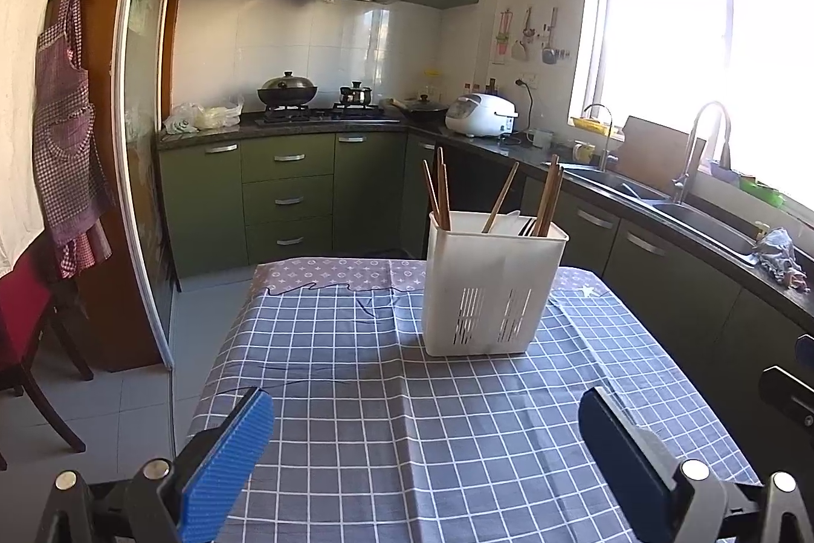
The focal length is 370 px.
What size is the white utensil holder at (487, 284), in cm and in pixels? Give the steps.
Real span ≈ 16.1 cm
Edges: (488, 353), (500, 216)
Span in the image = √((500 − 488)² + (353 − 216)²) = 138 px
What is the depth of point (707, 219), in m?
1.010
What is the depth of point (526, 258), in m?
0.371
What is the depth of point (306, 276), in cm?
55.7
